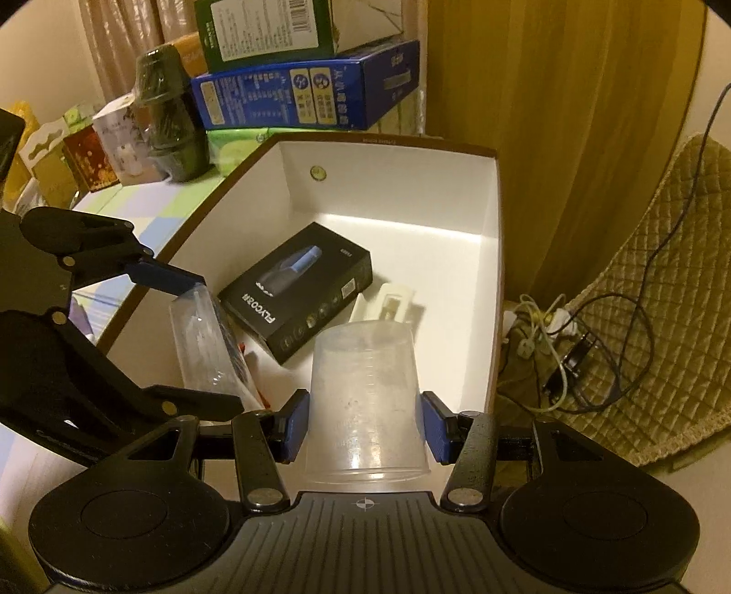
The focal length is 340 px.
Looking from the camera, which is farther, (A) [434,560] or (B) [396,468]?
(B) [396,468]

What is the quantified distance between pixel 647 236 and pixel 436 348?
49.5 cm

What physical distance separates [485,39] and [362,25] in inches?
8.37

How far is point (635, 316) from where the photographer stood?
46.9cm

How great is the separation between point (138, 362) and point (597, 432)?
713 mm

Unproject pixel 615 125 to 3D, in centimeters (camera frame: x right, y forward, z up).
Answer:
(45.6, 42.2, 34.8)

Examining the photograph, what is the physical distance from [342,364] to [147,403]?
3.33 inches

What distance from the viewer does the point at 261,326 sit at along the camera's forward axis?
274 mm

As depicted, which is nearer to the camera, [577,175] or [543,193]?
[577,175]

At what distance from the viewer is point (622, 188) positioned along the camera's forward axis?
0.517 metres

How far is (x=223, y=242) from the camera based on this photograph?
0.307 metres

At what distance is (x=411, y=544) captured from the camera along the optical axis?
0.151 ft

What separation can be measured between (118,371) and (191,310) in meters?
0.087

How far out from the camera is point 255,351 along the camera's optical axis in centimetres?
31.1

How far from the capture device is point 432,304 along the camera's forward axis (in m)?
0.331

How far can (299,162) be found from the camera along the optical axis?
1.212 feet

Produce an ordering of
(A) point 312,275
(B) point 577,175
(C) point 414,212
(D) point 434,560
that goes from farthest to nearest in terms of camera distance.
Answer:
(B) point 577,175, (C) point 414,212, (A) point 312,275, (D) point 434,560

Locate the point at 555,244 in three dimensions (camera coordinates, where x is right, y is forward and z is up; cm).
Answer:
(43.3, 67.8, 16.5)

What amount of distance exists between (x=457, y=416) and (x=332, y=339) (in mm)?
66

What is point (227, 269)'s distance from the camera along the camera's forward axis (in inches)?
12.67

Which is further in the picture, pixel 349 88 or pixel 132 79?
pixel 132 79

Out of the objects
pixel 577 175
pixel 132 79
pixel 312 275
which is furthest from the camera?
pixel 132 79

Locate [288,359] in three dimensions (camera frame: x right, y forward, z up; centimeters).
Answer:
(-6.9, 30.5, -3.9)
